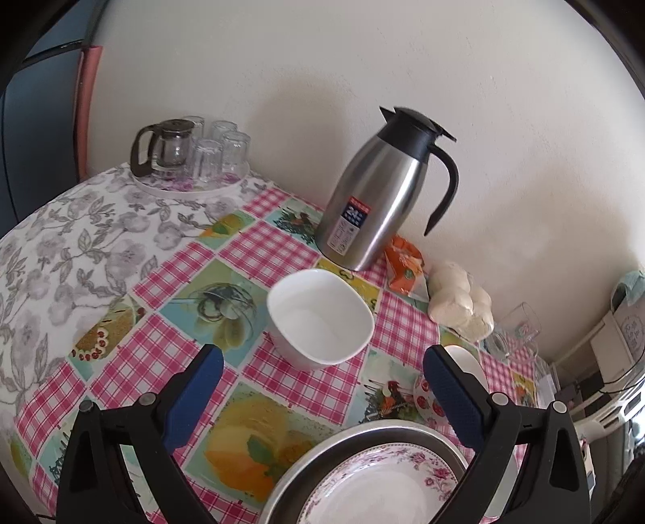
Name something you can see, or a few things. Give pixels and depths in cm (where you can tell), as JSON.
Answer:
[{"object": "strawberry bowl", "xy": [427, 395]}, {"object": "white cup", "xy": [319, 319], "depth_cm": 32.1}, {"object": "pan", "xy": [319, 456], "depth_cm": 15.4}]

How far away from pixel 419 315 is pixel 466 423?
36.8 centimetres

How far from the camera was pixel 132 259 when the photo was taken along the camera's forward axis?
264 mm

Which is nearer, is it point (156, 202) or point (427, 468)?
point (427, 468)

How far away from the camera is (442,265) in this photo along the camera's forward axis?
1.456 feet

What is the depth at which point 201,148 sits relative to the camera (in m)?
0.360

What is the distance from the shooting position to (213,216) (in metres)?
0.383

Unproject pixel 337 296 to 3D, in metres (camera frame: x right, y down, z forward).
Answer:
(0.019, 0.023, 0.299)

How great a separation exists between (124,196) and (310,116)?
0.403m

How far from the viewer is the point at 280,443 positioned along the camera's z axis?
201mm

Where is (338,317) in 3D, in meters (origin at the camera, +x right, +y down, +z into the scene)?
(0.021, 0.050, 0.305)

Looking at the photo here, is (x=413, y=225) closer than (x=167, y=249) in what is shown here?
No

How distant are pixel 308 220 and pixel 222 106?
0.384 m

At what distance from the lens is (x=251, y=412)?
21.2 centimetres

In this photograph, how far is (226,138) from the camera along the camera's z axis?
0.411 metres

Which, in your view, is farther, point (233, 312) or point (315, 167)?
point (315, 167)

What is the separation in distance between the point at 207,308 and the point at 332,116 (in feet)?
1.406

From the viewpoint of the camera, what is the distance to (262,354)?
0.262 m
